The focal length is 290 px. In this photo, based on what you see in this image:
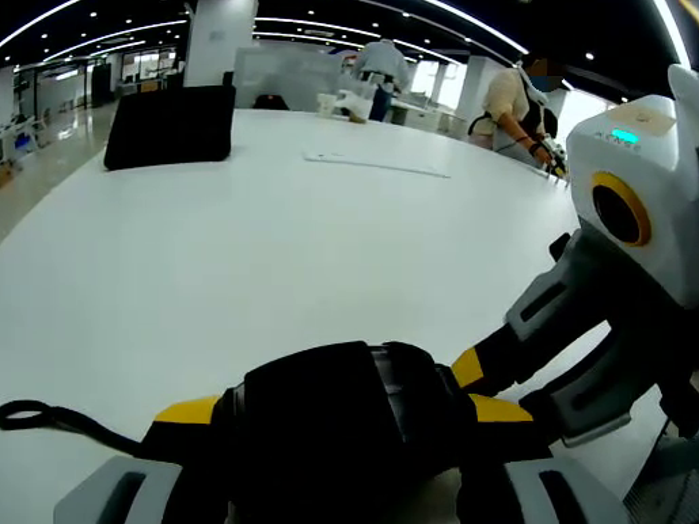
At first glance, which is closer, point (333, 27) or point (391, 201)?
point (391, 201)

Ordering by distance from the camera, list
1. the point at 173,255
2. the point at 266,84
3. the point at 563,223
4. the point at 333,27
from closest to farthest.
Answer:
the point at 173,255, the point at 563,223, the point at 266,84, the point at 333,27

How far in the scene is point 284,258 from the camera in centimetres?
25.5

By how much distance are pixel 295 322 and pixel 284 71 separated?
117.4cm

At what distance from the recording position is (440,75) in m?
5.099

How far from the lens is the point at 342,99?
2.870 ft

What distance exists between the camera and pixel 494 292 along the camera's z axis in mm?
273

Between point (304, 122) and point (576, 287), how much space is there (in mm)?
878

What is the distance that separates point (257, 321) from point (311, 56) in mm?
1244

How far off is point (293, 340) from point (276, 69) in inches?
46.82

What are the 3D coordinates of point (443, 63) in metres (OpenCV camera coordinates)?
(2.024, -4.378, 4.975)

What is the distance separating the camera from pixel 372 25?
447.4 cm

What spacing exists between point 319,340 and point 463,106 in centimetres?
599.6

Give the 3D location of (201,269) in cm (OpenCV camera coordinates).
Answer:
(-12.6, 0.6, 22.3)

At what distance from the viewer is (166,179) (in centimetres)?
35.2

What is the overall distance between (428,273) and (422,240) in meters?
0.063

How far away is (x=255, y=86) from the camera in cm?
96.7

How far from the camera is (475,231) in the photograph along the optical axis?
38.4cm

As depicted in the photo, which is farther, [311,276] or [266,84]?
[266,84]

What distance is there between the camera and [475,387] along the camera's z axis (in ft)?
0.379

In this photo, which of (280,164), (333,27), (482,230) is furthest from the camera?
(333,27)

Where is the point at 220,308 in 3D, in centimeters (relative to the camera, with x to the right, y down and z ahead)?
(-9.4, 3.4, 19.4)
